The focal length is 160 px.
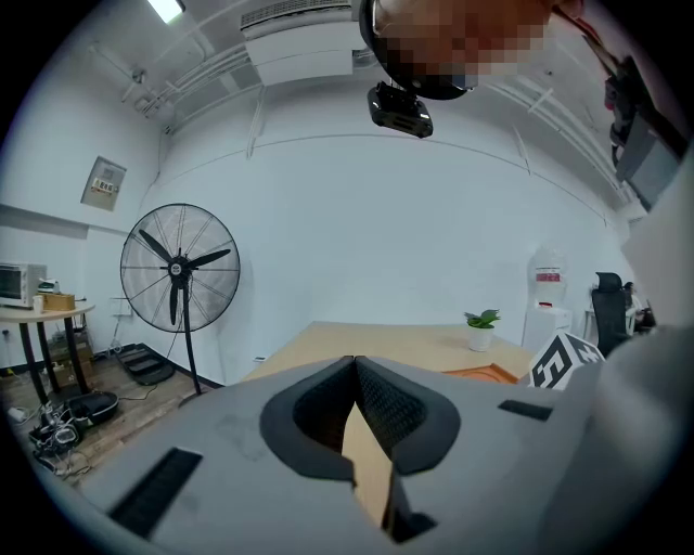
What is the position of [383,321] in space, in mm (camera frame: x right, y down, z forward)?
(199, 269, 957)

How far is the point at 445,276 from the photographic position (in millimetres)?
942

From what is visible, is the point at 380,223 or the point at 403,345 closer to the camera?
the point at 403,345

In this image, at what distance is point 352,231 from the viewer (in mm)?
985

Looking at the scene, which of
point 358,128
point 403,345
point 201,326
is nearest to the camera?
point 403,345

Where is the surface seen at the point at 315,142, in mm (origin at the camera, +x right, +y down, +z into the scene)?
(-271, -1031, 1030)

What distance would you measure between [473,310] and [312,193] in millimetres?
1324

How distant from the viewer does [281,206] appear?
102.0cm

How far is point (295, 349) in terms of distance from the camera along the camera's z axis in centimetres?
53.9

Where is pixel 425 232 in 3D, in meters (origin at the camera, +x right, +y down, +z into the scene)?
(0.473, -0.280, 0.958)

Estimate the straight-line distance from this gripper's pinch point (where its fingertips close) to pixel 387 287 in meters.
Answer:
0.879

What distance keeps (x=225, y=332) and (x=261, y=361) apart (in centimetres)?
37.3

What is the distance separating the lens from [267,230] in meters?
1.020

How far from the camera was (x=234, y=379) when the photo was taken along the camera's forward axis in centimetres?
99.8

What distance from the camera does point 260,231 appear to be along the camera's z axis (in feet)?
3.356

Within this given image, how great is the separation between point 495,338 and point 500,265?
616mm

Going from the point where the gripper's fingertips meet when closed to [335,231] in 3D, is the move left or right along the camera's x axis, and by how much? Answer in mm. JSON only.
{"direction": "left", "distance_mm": 100}

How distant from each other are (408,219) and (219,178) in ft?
5.201

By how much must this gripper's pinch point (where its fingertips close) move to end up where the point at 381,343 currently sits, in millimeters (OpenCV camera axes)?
(119, 221, 532)

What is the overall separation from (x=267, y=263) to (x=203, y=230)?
18.01 inches

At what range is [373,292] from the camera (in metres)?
0.966

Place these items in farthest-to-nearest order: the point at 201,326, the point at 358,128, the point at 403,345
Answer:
1. the point at 358,128
2. the point at 201,326
3. the point at 403,345

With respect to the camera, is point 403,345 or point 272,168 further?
point 272,168

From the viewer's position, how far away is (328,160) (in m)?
1.015

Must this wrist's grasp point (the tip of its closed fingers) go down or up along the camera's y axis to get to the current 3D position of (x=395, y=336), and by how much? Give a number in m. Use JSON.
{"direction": "down", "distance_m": 0.228}

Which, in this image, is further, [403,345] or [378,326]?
[378,326]

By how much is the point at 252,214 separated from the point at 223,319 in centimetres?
80.4
